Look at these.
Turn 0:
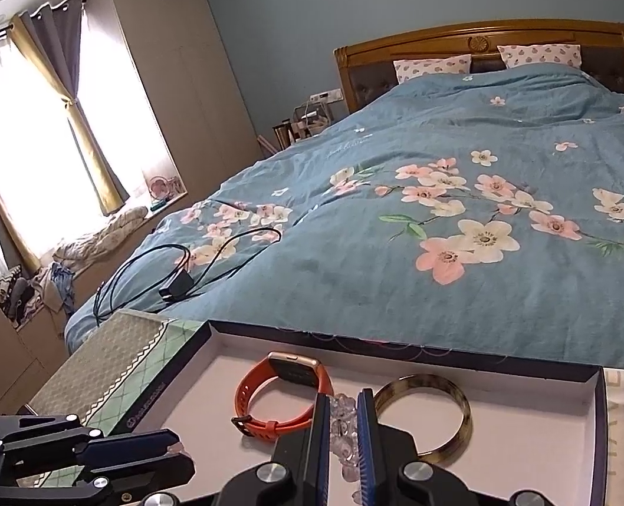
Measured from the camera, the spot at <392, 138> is 0.9 m away.
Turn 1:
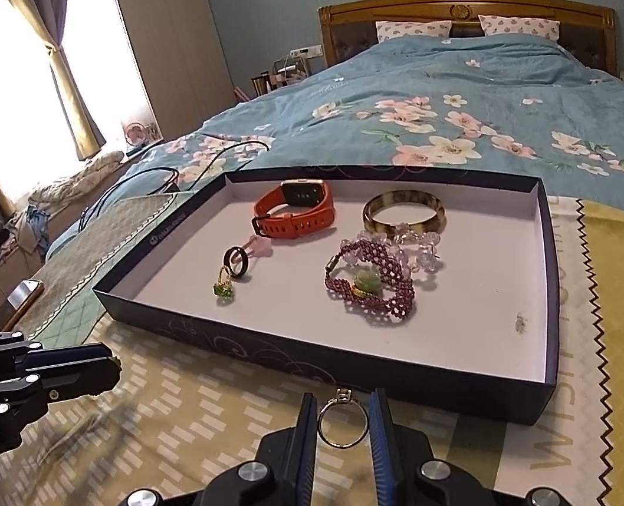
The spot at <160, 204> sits 0.4 m from the camera.
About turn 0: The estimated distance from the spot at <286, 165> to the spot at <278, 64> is 1.6 m.
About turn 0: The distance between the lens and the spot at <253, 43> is 2.4 m.
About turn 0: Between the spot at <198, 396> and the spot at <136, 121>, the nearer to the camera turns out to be the spot at <198, 396>.
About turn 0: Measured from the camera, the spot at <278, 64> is 2.4 m away.
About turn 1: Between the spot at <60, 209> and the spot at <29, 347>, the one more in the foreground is the spot at <29, 347>.
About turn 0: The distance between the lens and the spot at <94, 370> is 0.4 m.
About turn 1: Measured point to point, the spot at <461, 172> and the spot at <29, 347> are 0.3 m apart.
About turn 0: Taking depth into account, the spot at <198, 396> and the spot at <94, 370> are 0.2 m apart.
